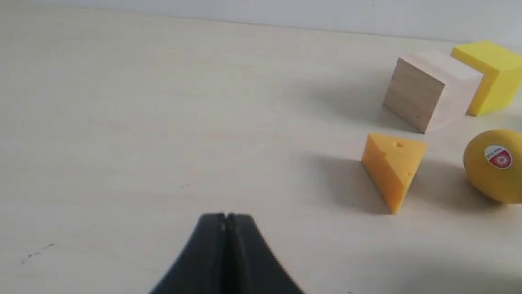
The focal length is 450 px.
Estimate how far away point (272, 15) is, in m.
0.668
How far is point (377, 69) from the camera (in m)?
0.577
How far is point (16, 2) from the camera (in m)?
0.650
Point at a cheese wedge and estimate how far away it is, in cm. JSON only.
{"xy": [392, 168], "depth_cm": 35.8}
